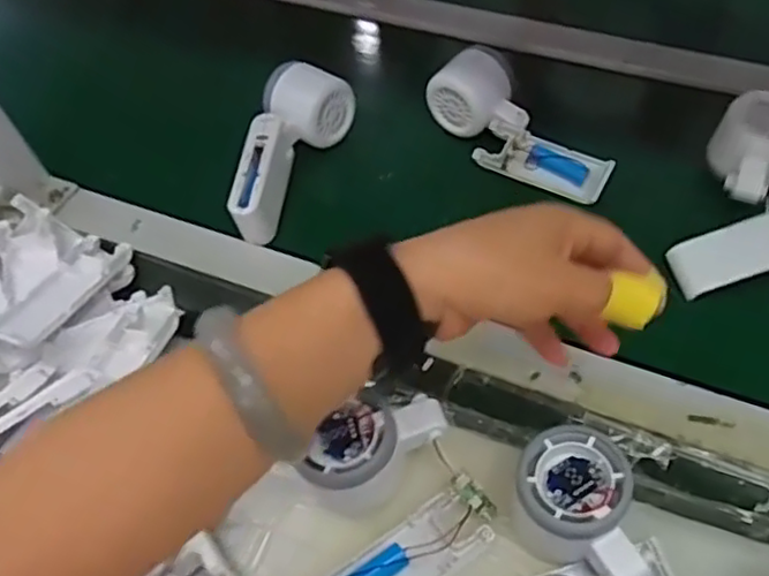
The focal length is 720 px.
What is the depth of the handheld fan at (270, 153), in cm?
56.4
